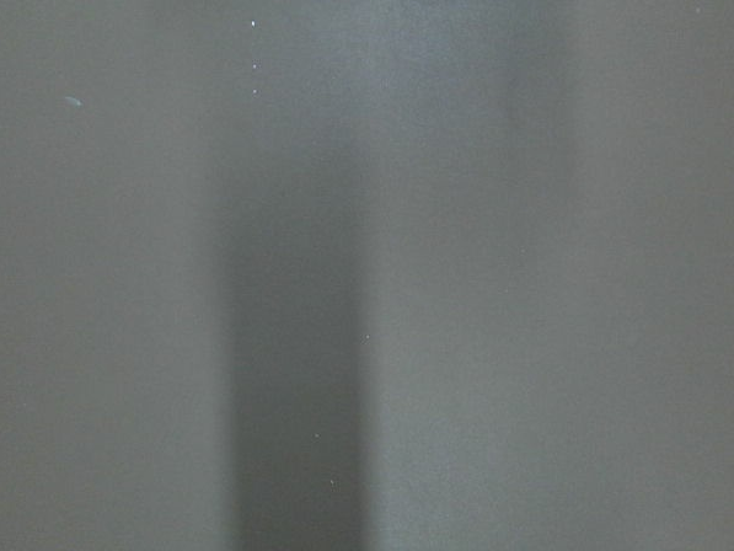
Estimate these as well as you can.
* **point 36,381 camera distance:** 406 mm
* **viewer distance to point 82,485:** 402 mm
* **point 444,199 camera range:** 375 mm
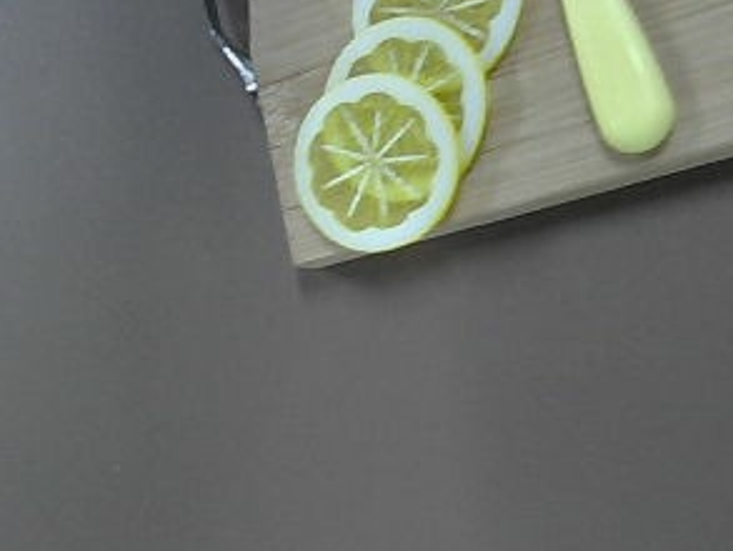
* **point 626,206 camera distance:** 369 mm
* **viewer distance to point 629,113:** 345 mm
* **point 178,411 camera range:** 438 mm
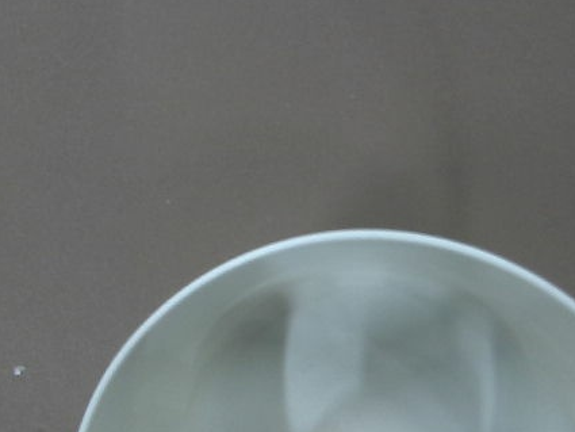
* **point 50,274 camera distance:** 175 mm
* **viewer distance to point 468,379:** 151 mm
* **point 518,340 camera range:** 142 mm
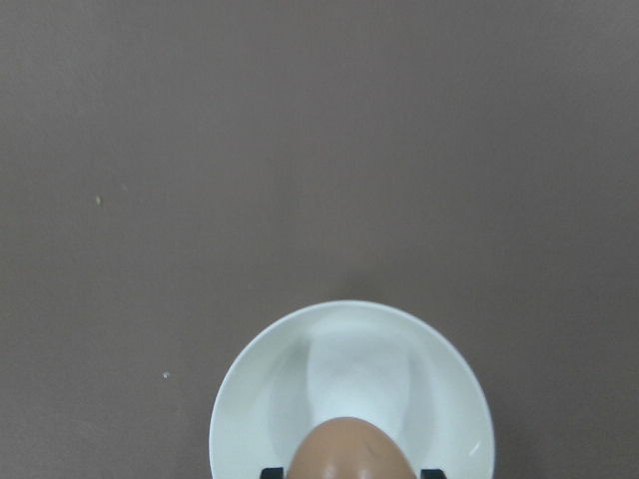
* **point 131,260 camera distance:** 267 mm
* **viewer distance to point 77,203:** 272 mm
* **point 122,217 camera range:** 270 mm
